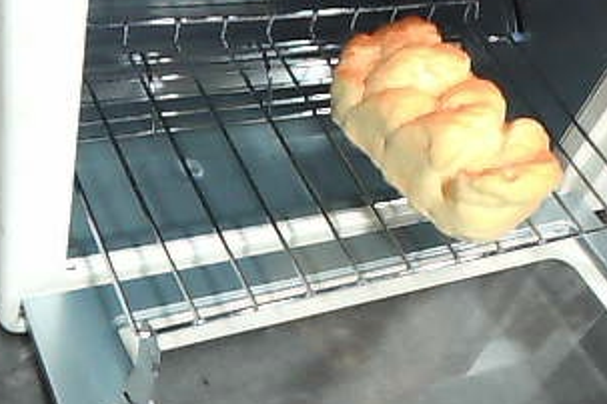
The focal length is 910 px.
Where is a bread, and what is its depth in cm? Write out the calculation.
Pixel: (413, 107)
Edge pixels: (388, 181), (485, 80)
Span in pixels = sqrt((485 - 388)**2 + (181 - 80)**2) = 140 px
Real span ~ 5.6 cm
Depth = focal length * real span / span in pixels = 910 * 5.6 / 140 = 36.4 cm
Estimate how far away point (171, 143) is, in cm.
45.8
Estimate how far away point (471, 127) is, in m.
0.354
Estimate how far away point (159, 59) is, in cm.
49.9
